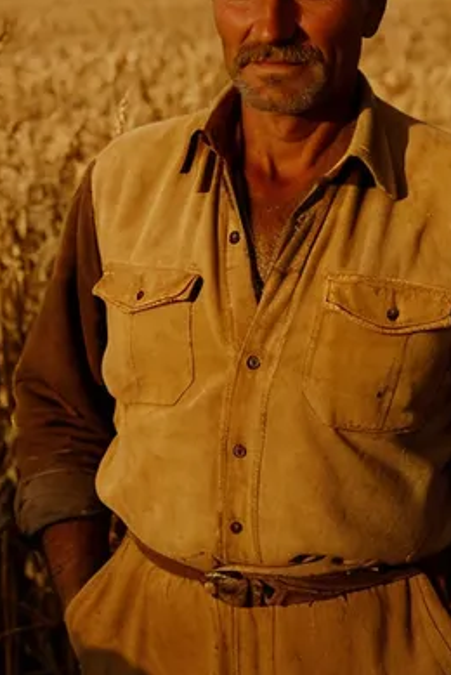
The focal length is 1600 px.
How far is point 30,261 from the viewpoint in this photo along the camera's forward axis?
4939 mm

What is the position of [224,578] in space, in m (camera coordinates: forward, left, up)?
(2.80, 0.00, -0.42)

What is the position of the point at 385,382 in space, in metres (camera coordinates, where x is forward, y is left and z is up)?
(2.77, -0.28, -0.08)

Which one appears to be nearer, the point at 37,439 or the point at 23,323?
the point at 37,439

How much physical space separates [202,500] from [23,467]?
1.90 feet

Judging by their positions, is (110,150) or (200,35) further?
(200,35)

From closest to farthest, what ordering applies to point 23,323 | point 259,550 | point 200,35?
1. point 259,550
2. point 23,323
3. point 200,35

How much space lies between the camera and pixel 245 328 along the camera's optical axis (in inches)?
110

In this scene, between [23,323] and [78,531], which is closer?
[78,531]

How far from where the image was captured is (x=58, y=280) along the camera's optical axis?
313 centimetres

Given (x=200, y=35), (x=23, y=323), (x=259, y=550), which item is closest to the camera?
(x=259, y=550)

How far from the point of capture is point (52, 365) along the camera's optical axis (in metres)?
3.17

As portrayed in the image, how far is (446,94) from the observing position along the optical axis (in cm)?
998

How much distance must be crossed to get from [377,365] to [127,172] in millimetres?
631

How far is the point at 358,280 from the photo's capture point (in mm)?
2756

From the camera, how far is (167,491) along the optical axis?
284 centimetres

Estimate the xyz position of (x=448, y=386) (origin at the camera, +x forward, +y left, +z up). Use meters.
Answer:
(2.87, -0.40, -0.09)

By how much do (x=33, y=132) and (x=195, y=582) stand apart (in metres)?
4.20

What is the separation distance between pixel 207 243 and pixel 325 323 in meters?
0.26

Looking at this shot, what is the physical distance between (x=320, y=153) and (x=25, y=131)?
137 inches

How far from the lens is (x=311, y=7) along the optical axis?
9.17ft

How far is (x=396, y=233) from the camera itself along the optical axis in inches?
111

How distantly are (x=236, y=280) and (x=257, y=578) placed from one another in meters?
0.52
